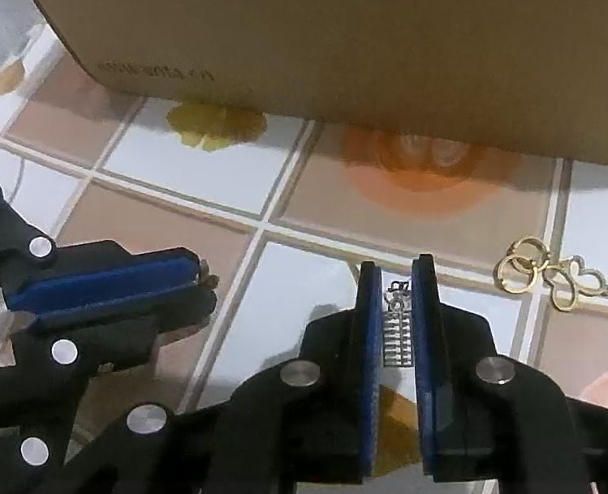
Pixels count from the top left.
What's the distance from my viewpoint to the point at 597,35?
0.103 meters.
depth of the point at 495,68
0.131 meters.
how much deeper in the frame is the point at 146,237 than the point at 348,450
0.122 meters.
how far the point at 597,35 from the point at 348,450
0.113 meters.
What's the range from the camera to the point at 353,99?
0.172 meters.
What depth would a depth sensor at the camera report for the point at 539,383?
0.075 meters.
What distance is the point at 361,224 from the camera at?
0.171 meters.
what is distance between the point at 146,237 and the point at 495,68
0.144 meters.
